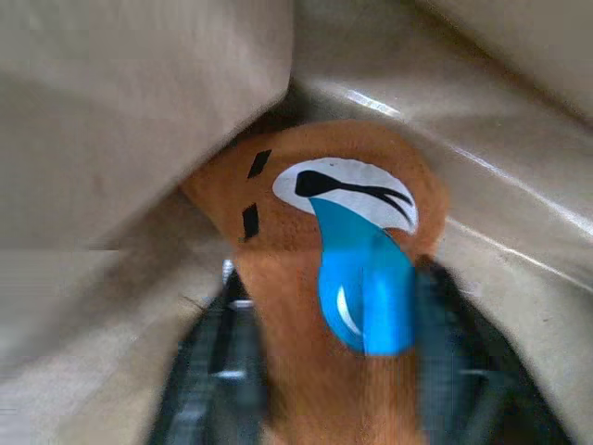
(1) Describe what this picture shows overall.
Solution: A brown, soft-looking item with a cartoon animal face lies on a beige surface, with a bright blue drop or tongue shape below its white muzzle. Dark, blurry gripper fingers reach in from the bottom on either side of it. Plain tan or beige surfaces fill the upper left and upper right.
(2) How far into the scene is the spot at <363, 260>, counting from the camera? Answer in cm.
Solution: 8.6 cm
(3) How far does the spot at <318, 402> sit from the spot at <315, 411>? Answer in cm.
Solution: 0.2 cm
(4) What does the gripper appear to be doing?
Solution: Grasping a soft brown item
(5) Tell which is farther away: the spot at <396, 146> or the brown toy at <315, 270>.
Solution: the spot at <396, 146>
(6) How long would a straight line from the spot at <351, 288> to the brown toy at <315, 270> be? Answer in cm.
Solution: 0.9 cm
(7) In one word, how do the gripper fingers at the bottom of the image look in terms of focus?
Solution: Blurry
